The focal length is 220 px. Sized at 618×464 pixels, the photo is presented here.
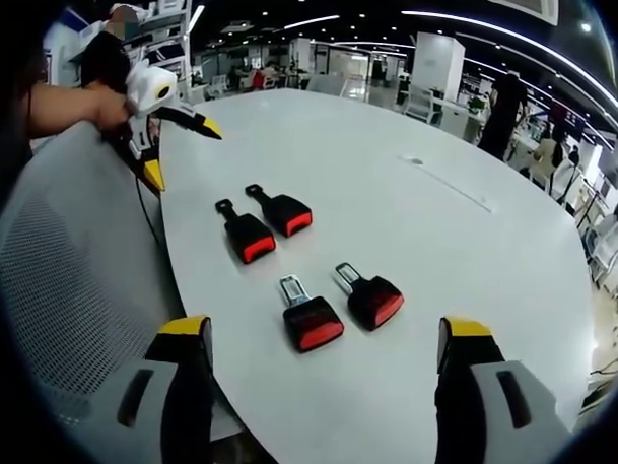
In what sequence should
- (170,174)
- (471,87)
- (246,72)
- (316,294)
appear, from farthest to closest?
(246,72)
(471,87)
(170,174)
(316,294)

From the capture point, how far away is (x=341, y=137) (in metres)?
0.640

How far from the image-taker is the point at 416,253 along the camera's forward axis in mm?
292

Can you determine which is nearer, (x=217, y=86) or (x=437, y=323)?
(x=437, y=323)

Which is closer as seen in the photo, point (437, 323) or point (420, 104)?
point (437, 323)

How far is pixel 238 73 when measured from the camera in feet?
13.331

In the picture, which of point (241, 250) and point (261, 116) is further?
point (261, 116)

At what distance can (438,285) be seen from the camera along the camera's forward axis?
248 millimetres

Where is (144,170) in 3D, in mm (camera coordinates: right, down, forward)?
(-243, -90, 239)

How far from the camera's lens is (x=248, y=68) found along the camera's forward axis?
435.4 cm

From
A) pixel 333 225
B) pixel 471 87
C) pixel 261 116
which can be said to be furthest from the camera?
pixel 471 87

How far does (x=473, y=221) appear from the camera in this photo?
35.5 centimetres

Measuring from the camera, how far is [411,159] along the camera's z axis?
554mm

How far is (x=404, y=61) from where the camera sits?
11.676 ft

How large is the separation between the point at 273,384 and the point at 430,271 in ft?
0.806

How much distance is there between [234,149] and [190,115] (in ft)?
0.959

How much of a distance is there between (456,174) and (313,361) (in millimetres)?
626

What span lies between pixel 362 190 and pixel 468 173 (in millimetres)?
447

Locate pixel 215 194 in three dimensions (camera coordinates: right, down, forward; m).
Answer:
(-0.185, -0.074, 0.393)

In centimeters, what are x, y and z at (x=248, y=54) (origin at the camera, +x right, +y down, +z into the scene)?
(-170.1, -478.3, 415.8)

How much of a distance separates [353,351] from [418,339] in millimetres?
77

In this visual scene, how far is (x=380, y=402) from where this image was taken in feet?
0.490

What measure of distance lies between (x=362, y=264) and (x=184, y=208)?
1.087 ft
